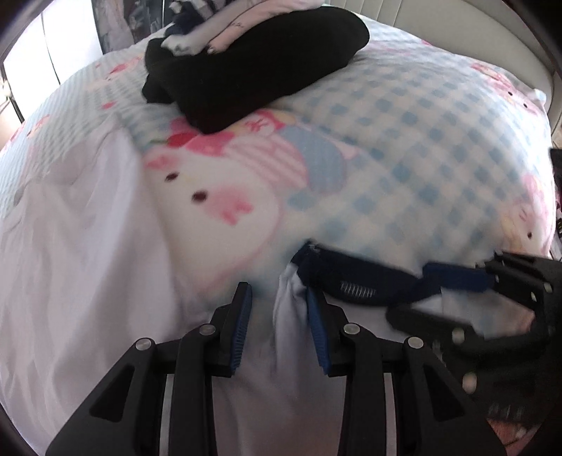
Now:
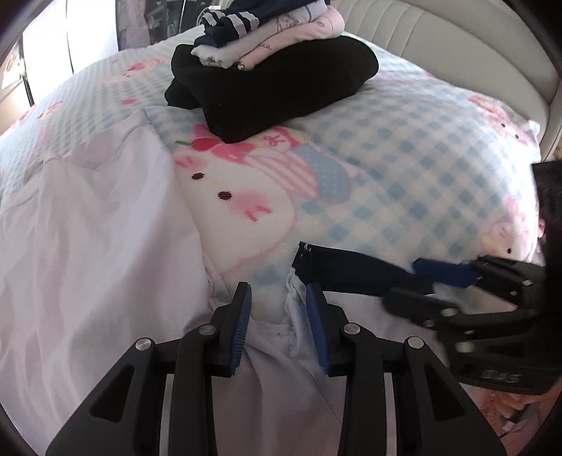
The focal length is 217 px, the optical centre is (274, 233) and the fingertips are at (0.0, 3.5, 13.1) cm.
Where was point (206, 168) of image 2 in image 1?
[181, 167]
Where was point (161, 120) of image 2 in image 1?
[137, 120]
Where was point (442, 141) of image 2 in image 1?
[449, 110]
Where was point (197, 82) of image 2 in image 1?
[169, 75]
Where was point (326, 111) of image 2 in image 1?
[314, 87]
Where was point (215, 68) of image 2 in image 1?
[184, 57]
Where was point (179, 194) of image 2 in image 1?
[146, 200]
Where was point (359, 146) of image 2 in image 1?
[355, 122]
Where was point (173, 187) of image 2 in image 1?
[139, 194]
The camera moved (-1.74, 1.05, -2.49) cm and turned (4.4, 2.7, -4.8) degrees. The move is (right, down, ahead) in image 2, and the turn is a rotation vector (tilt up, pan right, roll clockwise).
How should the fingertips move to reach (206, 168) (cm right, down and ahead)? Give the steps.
Same point in image 1: (181, 167)
Lens distortion: too large to triangulate
Depth by eye ~ 18.7 cm
Right of the camera ~ -6.3 cm
Down from the camera ~ -6.0 cm
Offset = (right, down, depth) - fingertips = (-6.3, -6.0, 18.7) - (0.0, 3.5, 13.1) = (-6.3, -9.5, 5.6) cm
Between the fingers? no
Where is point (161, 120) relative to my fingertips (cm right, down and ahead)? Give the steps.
Same point in image 1: (137, 120)
Lens distortion: too large to triangulate
Depth by eye ~ 22.5 cm
Right of the camera ~ -14.6 cm
Down from the camera ~ -14.6 cm
Offset = (right, down, depth) - fingertips = (-14.6, -14.6, 22.5) - (0.0, 3.5, 13.1) = (-14.6, -18.1, 9.4) cm
Between the fingers? no
